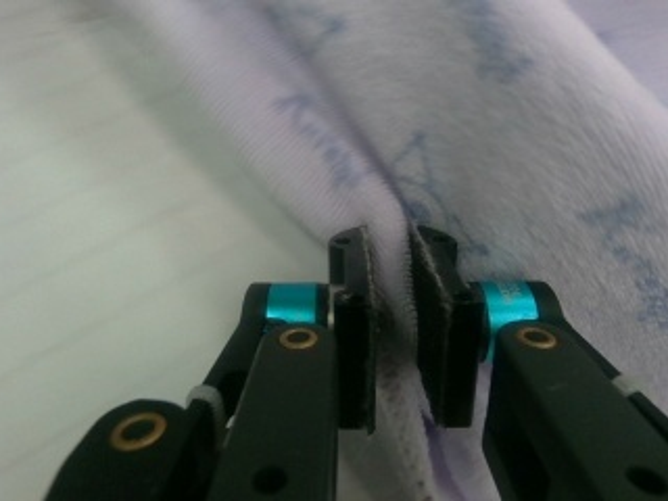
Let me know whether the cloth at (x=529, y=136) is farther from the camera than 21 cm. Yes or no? no
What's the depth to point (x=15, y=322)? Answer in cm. approximately 11.4 cm
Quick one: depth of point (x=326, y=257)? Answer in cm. approximately 10.4 cm
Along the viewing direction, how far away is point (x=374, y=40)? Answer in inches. approximately 4.8 in
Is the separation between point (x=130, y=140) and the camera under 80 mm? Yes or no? no
